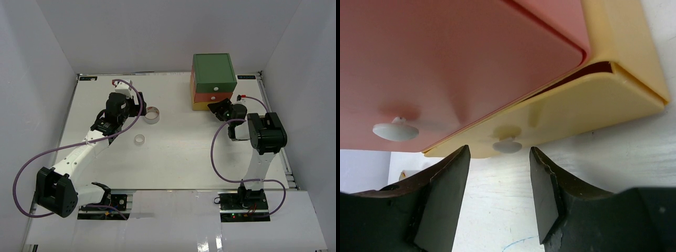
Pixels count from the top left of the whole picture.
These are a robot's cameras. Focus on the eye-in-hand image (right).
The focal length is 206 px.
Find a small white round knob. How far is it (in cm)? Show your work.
Position in the image: (507, 145)
Endpoints: (496, 150), (518, 142)
Size in pixels = √((518 - 496)² + (150 - 142)²) = 23 px
True size ≈ 1.7 cm
Distance from the camera = focal length · true size / size in pixels = 206 · 1.7 / 23 = 15.2 cm
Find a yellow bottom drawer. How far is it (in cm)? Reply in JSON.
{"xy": [592, 99], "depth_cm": 8.6}
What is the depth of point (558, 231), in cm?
7.1
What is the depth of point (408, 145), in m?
0.16
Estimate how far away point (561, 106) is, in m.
0.09
